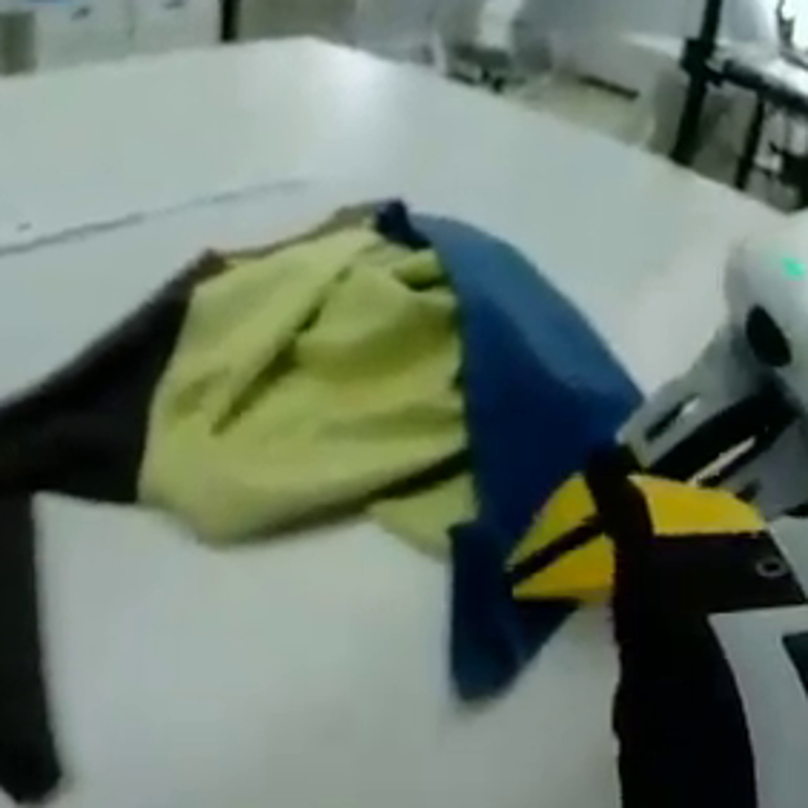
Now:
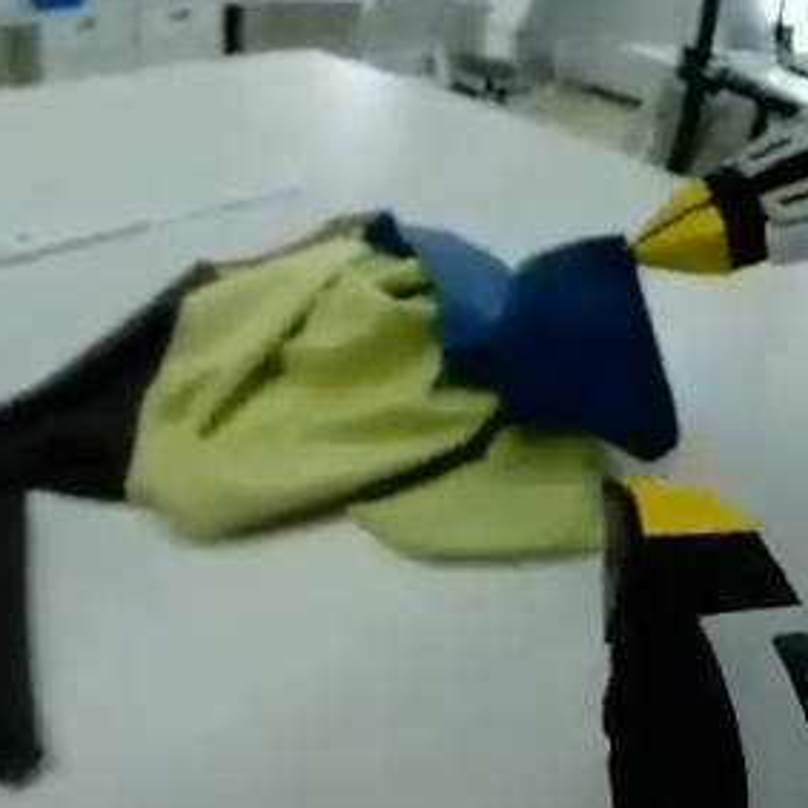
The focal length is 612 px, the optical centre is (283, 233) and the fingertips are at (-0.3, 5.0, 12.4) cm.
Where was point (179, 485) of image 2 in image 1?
[193, 486]
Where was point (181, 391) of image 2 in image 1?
[193, 386]
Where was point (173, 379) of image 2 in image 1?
[183, 375]
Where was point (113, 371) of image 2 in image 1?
[119, 366]
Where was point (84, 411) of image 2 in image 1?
[91, 409]
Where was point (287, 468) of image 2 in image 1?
[306, 467]
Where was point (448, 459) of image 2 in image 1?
[469, 457]
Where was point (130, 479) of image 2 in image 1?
[142, 480]
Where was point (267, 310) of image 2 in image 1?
[280, 303]
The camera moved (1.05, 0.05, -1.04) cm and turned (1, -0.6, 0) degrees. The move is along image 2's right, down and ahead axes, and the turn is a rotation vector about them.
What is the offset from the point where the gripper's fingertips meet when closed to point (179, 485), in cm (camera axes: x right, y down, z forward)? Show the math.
Match in image 1: (193, 486)
Lens distortion: too large to triangulate
Estimated depth ~ 25.5 cm
Right of the camera ~ -4.7 cm
Down from the camera ~ 11.3 cm
From the fingertips = (right, down, depth) - fingertips = (-4.7, 11.3, 25.5) - (-0.3, 5.0, 12.4) = (-4.4, 6.3, 13.1) cm
Would closing now pinch that exact spot? no
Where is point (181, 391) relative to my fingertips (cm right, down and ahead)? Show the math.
Match in image 1: (193, 386)
Lens distortion: small
With the camera's turn undone = (193, 386) rotated by (-1, 0.6, 0) degrees = (199, 397)
Parallax in x = 199 - 181 = 18 px
Pixels from centre = 199 - 283 = -84 px
Depth = (focal length * move right - pixels from centre * move ahead) / parallax = (612 * 1.05 - (-84) * (-1.04)) / 18 = (642.6 - 87.36) / 18 = 555.24 / 18 = 30.8 cm
Right of the camera ~ -5.3 cm
Down from the camera ~ 8.2 cm
From the fingertips = (right, down, depth) - fingertips = (-5.3, 8.2, 30.8) - (-0.3, 5.0, 12.4) = (-5.0, 3.2, 18.4) cm
Would closing now pinch that exact spot? no
